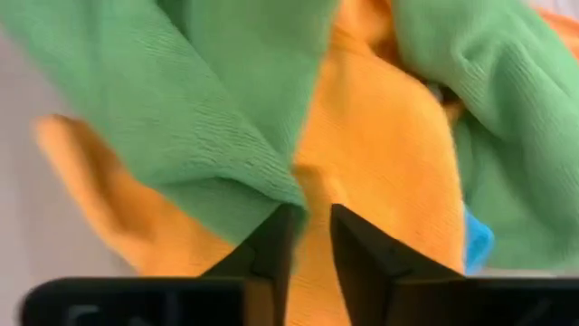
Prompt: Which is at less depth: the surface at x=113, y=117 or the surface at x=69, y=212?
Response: The surface at x=113, y=117.

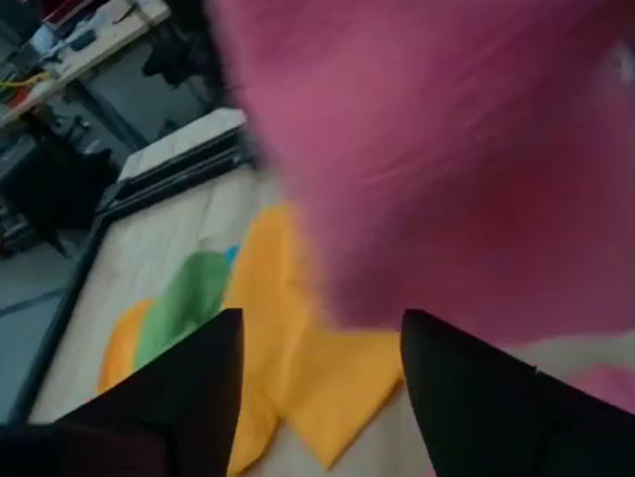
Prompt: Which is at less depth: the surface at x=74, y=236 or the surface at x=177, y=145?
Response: The surface at x=177, y=145.

